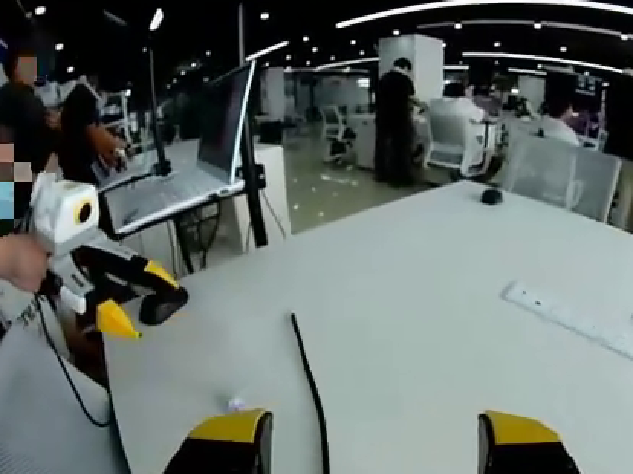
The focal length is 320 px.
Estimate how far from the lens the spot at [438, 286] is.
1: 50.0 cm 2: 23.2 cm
1

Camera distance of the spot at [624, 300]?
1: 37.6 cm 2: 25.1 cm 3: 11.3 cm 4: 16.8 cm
1

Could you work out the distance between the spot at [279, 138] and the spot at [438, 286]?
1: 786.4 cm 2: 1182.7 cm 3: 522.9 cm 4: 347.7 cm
3

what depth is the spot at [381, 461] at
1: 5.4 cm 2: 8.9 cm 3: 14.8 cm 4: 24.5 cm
4

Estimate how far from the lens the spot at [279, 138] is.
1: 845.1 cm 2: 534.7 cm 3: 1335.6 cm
2

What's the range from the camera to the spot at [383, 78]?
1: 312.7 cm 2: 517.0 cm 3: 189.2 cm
1

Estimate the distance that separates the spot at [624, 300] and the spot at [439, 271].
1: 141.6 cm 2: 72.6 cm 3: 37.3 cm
3

